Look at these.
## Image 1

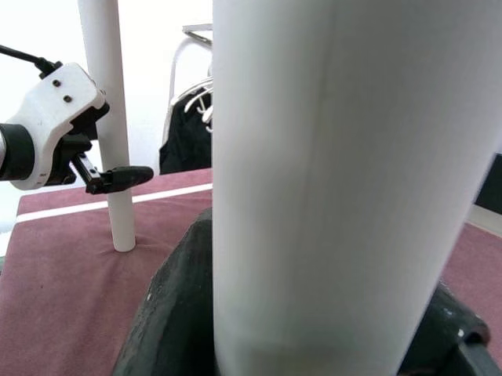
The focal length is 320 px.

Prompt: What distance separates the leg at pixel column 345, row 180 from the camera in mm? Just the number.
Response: 50

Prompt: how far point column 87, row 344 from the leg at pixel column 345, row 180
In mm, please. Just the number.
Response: 323

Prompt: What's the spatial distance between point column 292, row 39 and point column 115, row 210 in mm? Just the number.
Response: 384

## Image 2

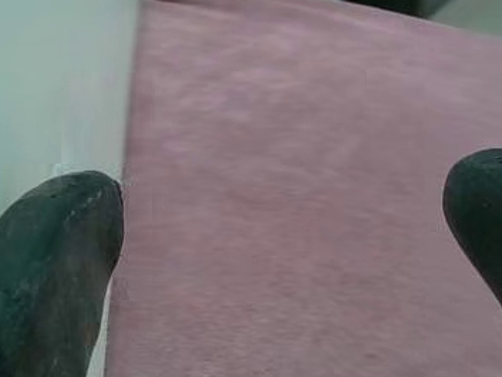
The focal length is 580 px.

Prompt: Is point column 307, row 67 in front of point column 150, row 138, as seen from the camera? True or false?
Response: False

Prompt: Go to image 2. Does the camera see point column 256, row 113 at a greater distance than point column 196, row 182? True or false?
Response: True

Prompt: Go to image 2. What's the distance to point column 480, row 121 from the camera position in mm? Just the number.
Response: 380

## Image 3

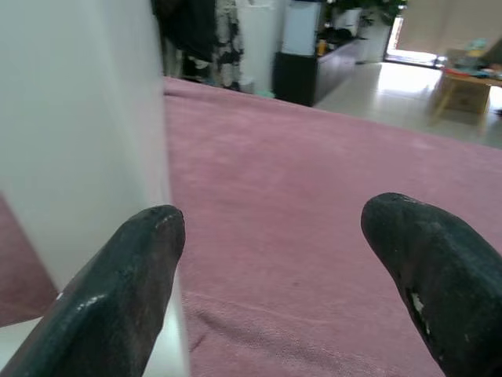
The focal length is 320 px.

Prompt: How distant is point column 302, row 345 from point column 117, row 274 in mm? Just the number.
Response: 179

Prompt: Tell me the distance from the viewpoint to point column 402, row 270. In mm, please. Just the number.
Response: 83

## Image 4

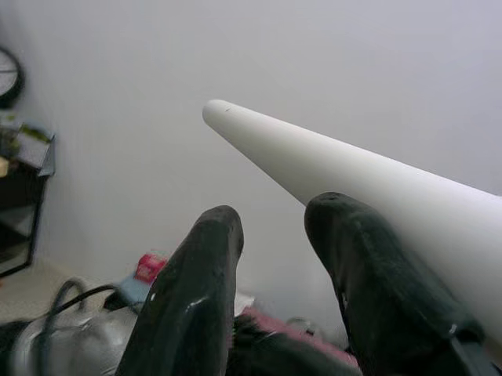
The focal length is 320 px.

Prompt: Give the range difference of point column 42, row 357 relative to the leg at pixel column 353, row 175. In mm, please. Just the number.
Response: 117

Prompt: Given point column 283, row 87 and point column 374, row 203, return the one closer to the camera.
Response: point column 374, row 203

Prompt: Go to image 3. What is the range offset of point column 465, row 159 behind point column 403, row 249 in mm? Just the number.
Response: 337

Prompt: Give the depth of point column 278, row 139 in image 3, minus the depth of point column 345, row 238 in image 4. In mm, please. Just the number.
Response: 369

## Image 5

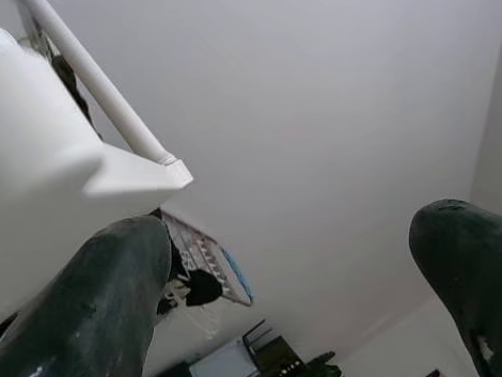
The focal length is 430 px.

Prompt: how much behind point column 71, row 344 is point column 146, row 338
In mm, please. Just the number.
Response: 22

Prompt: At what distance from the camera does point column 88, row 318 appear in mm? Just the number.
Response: 62

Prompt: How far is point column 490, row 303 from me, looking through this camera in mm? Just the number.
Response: 70

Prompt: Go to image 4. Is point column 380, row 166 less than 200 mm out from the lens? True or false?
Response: True

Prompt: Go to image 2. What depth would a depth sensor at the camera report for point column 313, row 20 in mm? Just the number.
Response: 512

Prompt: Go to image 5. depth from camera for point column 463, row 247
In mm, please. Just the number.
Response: 79

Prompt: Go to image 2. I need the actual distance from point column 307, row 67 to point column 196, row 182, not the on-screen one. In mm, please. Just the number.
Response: 168

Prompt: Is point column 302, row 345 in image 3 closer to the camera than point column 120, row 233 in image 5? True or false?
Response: False

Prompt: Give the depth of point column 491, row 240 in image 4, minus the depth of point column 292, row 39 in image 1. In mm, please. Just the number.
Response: 25

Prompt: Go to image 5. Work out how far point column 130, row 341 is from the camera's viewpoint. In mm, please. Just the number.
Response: 72

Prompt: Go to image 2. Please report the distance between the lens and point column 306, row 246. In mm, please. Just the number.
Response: 279

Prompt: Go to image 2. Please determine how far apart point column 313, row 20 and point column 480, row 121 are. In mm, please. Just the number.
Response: 196

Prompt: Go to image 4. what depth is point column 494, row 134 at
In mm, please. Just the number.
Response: 774

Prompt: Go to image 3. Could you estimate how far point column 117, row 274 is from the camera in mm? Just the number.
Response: 61

